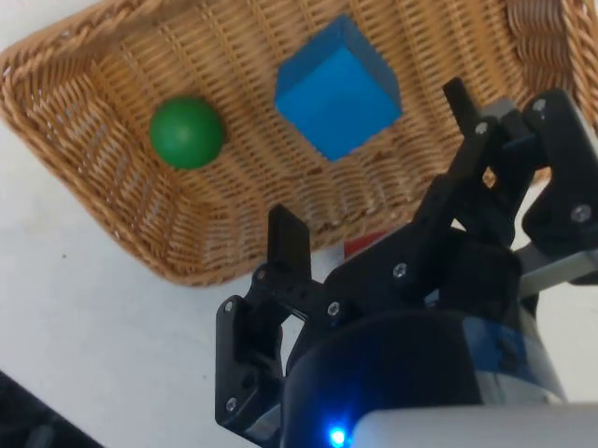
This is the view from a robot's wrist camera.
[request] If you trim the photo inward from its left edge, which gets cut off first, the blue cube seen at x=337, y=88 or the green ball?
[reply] the green ball
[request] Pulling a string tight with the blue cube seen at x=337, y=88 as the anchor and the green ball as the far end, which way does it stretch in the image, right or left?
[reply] left
